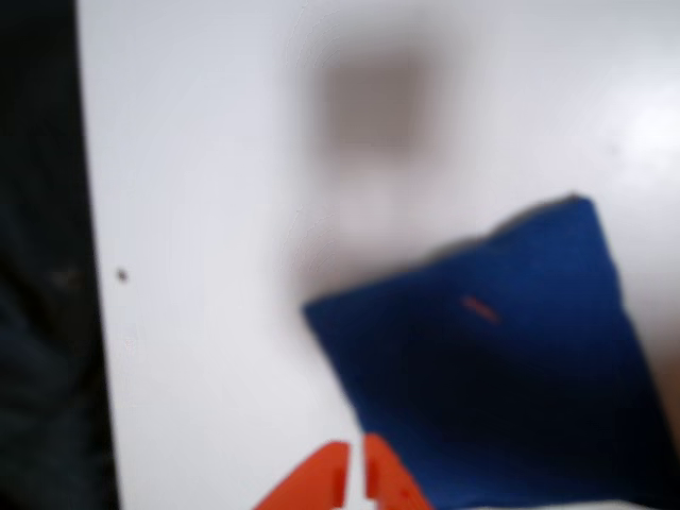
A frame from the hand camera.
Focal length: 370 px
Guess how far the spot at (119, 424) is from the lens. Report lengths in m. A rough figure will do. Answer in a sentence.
Along the camera's viewing axis, the spot at (119, 424) is 0.28 meters out.
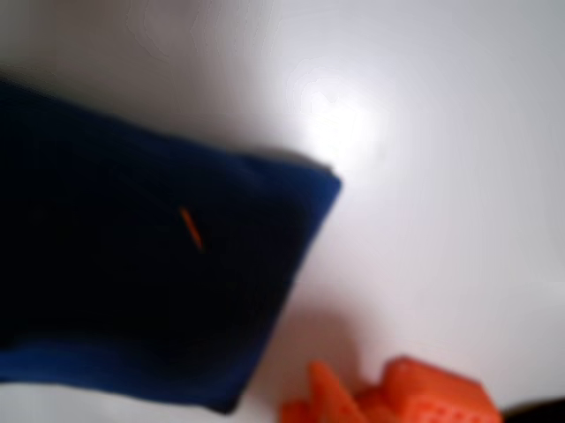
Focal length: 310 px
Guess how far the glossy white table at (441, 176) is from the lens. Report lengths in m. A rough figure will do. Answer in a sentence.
Along the camera's viewing axis, the glossy white table at (441, 176) is 0.08 meters out.
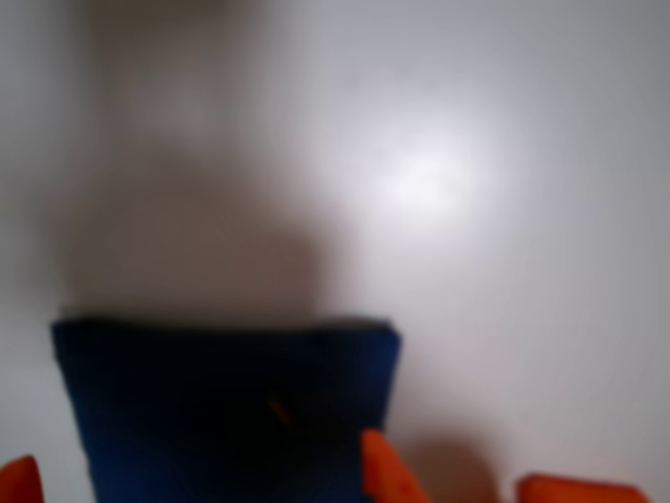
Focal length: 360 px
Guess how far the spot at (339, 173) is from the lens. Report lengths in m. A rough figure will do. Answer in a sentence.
Along the camera's viewing axis, the spot at (339, 173) is 0.09 meters out.
